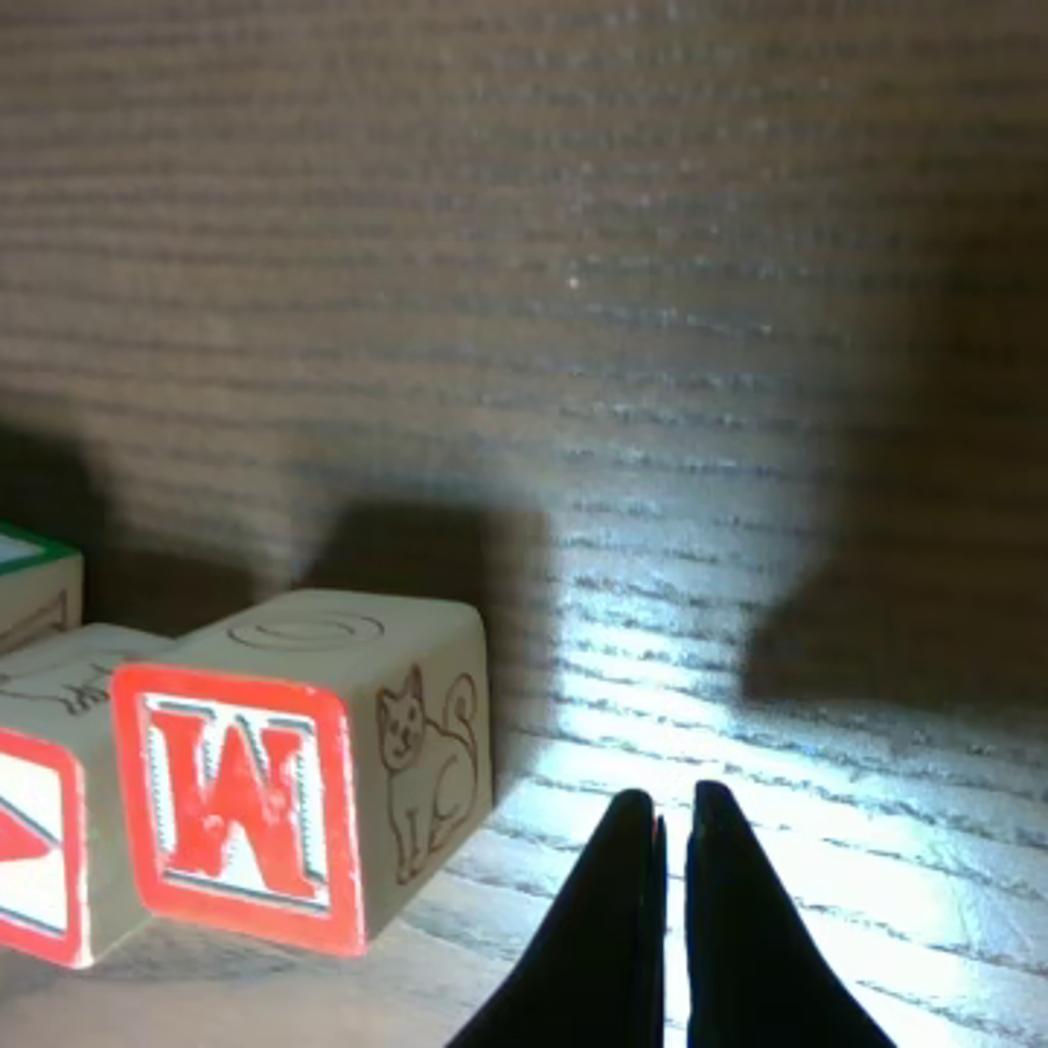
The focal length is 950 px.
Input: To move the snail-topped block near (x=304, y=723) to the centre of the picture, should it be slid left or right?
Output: Right
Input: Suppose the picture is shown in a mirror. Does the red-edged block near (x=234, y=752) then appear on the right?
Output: Yes
